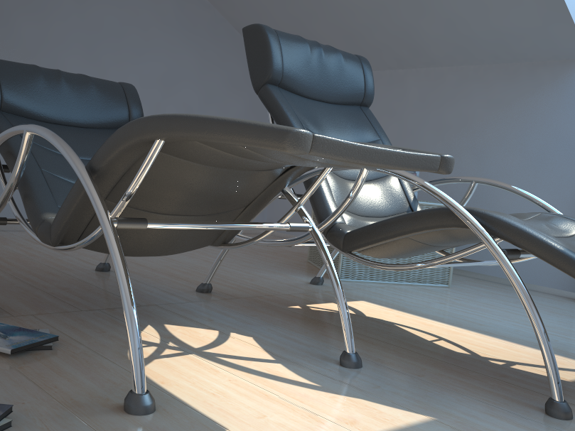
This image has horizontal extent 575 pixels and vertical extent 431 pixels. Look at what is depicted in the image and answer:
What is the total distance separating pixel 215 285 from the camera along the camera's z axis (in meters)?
3.18

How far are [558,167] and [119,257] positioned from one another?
3236mm

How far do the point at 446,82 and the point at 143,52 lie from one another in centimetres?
235

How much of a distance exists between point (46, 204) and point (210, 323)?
28.8 inches

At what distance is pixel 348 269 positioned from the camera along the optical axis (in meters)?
3.71

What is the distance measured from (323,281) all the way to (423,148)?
1733 millimetres

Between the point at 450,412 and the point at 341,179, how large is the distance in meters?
1.27

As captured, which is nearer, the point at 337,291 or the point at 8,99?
the point at 337,291

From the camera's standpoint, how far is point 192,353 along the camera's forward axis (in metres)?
2.01

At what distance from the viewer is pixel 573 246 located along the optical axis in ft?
6.52

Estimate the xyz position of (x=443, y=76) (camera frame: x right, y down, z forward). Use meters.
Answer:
(1.16, -1.03, 4.63)

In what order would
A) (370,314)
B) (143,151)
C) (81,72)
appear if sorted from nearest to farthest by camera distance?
1. (143,151)
2. (370,314)
3. (81,72)

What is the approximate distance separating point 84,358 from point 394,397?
0.90 metres

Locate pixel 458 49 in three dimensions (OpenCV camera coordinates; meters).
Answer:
(1.19, -1.16, 4.37)

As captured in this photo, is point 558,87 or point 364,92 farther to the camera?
point 558,87

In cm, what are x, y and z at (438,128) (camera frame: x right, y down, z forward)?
(113, -65, 465)

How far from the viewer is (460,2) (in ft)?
12.9

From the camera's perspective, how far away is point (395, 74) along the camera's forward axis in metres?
4.96

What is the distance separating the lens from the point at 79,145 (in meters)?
2.64

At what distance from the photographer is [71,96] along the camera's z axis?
2795 mm

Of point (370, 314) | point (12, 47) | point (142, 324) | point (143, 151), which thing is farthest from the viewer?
point (12, 47)

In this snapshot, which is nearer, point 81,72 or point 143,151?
point 143,151

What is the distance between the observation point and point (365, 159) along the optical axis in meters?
1.44
